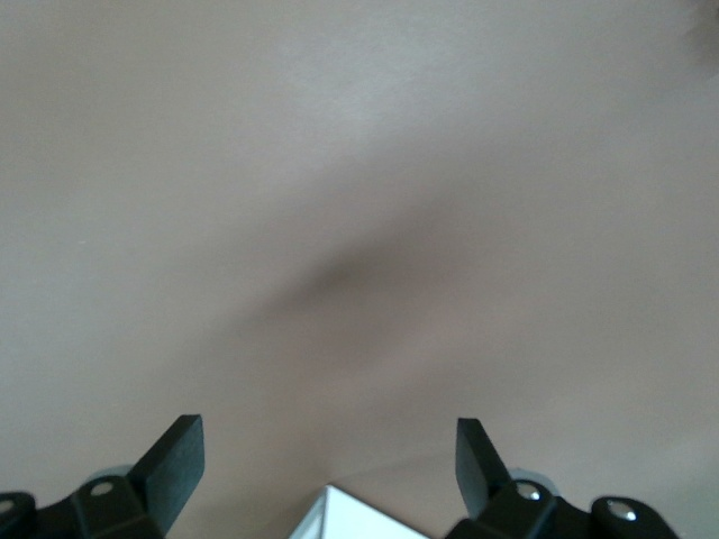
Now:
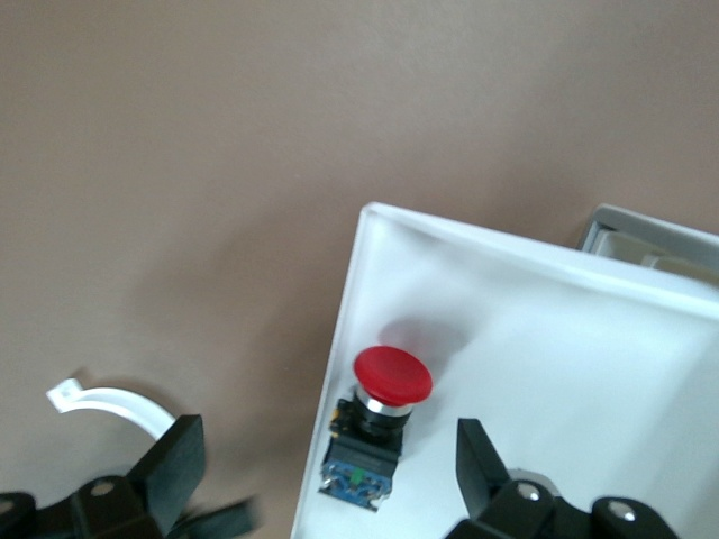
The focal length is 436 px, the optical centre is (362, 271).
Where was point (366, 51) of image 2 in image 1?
[187, 347]
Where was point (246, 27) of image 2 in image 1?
[97, 302]
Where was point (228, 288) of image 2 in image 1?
[36, 466]
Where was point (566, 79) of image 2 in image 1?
[324, 406]
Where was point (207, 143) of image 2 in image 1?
[44, 365]
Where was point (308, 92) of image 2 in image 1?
[136, 358]
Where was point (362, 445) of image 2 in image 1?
out of view
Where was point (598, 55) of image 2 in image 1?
[347, 399]
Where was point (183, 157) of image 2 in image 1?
[21, 368]
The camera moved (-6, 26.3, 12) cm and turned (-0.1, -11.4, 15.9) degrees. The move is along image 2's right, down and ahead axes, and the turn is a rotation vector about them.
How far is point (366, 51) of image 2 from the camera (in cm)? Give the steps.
In image 1: (187, 347)
Lens distortion: small
With the camera's turn undone = (187, 347) rotated by (0.1, 11.4, -15.9) degrees = (306, 373)
Shift in y = 373 - 51 = 322 px
Pixels from centre = 373 - 271 = 102 px
Depth = (focal length * move down - pixels from centre * move ahead) / shift = (436 * 26.3 - 102 * 12) / 322 = (11466.8 - 1224) / 322 = 10242.8 / 322 = 31.8 cm
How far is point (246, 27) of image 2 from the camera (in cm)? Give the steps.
In image 1: (97, 302)
Lens distortion: small
With the camera's turn undone = (97, 302) rotated by (0.1, 11.4, -15.9) degrees = (220, 352)
Shift in y = 352 - 27 = 325 px
Pixels from centre = 352 - 271 = 81 px
Depth = (focal length * move down - pixels from centre * move ahead) / shift = (436 * 26.3 - 81 * 12) / 325 = (11466.8 - 972) / 325 = 10494.8 / 325 = 32.3 cm
